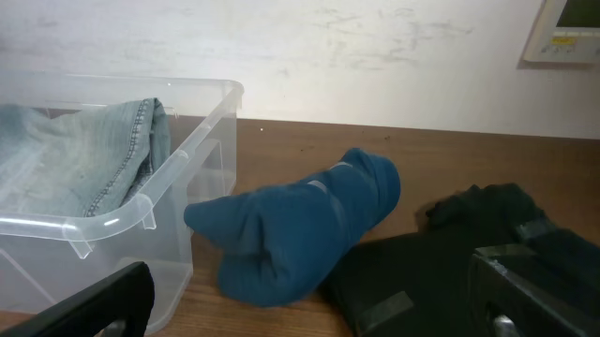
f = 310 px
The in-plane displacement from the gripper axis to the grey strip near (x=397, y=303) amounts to 2.8 inches to the right and 4.2 inches down.
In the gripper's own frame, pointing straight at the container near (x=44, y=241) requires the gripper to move down.
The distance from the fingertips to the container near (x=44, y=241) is 6.8 inches.
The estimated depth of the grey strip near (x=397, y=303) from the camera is 8.5 inches.
